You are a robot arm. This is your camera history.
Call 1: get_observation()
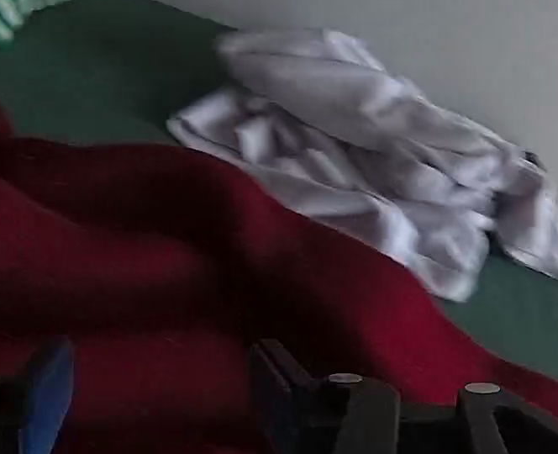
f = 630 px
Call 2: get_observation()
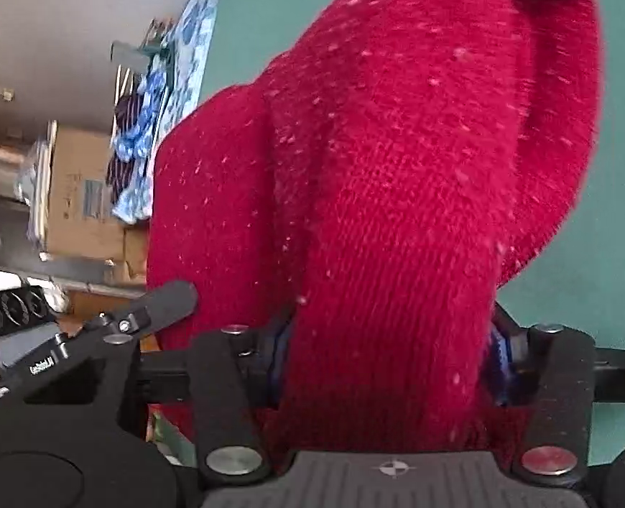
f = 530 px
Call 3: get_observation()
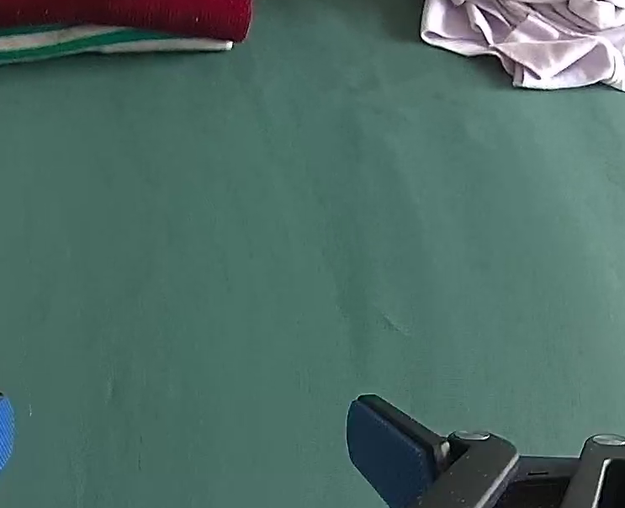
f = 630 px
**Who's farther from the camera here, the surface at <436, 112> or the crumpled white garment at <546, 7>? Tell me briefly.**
The farther one is the crumpled white garment at <546, 7>.

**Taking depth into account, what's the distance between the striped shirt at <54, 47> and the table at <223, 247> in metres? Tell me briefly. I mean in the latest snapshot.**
Roughly 0.206 meters.

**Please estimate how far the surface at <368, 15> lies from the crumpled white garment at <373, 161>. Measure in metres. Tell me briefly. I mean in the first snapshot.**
approx 0.241 meters

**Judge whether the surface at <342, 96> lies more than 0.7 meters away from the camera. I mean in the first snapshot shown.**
No

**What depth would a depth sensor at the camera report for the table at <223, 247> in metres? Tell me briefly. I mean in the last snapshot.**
Close to 0.307 meters.

